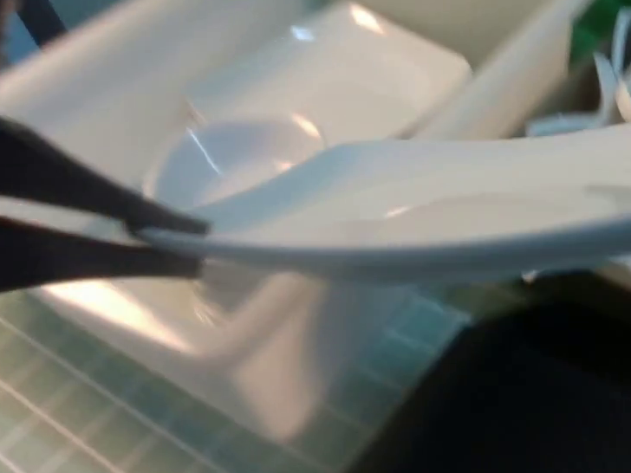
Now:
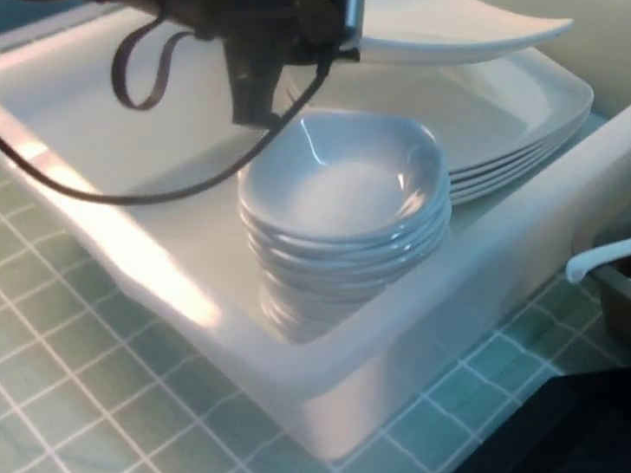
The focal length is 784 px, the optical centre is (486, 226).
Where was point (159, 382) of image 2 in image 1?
[121, 403]
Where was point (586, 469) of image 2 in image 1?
[504, 394]
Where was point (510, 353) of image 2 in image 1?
[428, 315]
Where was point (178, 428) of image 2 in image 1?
[141, 438]
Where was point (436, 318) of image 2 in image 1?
[343, 292]
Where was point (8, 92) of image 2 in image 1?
out of view
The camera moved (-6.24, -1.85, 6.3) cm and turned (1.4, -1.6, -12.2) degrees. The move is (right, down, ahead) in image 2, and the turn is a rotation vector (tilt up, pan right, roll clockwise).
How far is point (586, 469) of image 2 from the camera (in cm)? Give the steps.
Match in image 1: (504, 394)
Lens distortion: small
Corrected for the turn = (504, 394) rotated by (-1.4, 1.6, 12.2) degrees = (488, 416)
Disparity in x = 488 - 586 = -98 px
Pixels from centre = 488 - 486 = 2 px
Depth = (focal length × move right - pixels from centre × move ahead) / disparity = (784 × (-6.24) - 2 × 6.3) / (-98) = (-4892.16 - 12.6) / (-98) = -4904.76 / (-98) = 50.0 cm
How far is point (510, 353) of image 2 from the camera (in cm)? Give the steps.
Match in image 1: (428, 315)
Lens distortion: small
Corrected for the turn = (428, 315) rotated by (-1.4, 1.6, 12.2) degrees = (430, 322)
Disparity in x = 430 - 510 = -80 px
Pixels from centre = 430 - 486 = -56 px
Depth = (focal length × move right - pixels from centre × move ahead) / disparity = (784 × (-6.24) - (-56) × 6.3) / (-80) = (-4892.16 - (-352.8)) / (-80) = -4539.36 / (-80) = 56.7 cm
